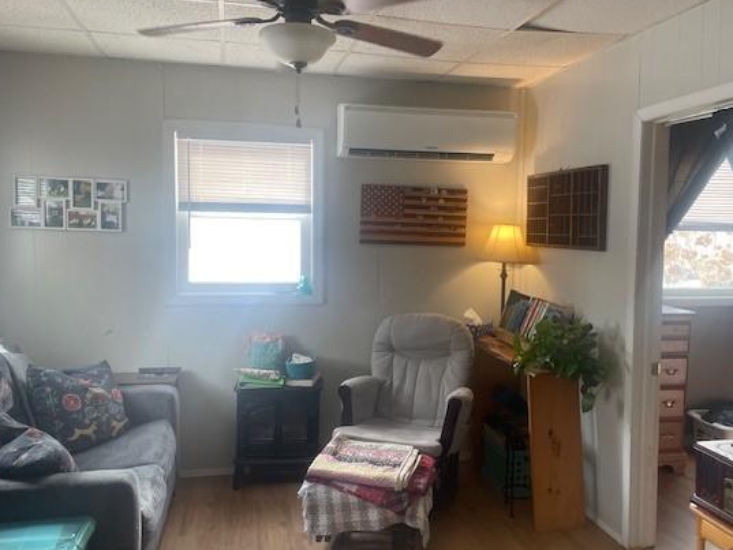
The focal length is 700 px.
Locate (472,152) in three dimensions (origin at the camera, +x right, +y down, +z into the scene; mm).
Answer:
(653, -752, 4294)

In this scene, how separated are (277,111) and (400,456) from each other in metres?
2.20

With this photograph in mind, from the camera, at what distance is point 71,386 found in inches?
135

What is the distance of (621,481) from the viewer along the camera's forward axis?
336cm

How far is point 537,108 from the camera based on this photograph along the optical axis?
14.4 ft

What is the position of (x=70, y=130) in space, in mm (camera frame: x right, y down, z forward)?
(-1671, -816, 4058)

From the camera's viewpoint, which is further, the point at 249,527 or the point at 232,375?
the point at 232,375

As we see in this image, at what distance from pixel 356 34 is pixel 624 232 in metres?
1.64

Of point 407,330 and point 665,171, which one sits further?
point 407,330

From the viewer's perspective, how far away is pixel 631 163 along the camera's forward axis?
329cm

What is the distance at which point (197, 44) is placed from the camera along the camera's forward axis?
3.68 meters

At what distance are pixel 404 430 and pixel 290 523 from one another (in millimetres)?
766

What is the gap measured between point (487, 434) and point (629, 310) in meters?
1.34

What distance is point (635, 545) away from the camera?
130 inches

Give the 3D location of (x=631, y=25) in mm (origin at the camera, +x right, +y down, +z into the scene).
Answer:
(1178, -1111, 3104)

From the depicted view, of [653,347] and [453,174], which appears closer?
[653,347]

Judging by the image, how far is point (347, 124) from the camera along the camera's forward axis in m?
4.14

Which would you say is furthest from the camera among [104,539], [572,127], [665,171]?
[572,127]

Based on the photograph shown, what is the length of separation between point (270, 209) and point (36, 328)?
1500 mm

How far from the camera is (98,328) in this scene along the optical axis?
4.15m

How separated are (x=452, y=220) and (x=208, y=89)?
1679mm

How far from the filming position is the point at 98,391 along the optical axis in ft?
11.6

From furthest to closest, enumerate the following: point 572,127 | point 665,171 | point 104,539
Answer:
point 572,127 > point 665,171 > point 104,539
